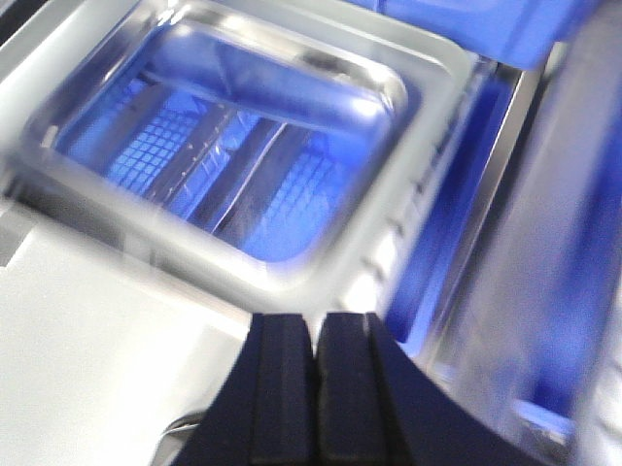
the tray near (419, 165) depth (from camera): 12.7 in
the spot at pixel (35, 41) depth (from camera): 14.5 in
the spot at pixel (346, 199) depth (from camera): 13.4 in
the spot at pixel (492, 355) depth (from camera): 11.1 in
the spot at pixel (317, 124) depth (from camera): 16.6 in
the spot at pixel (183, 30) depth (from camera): 15.2 in
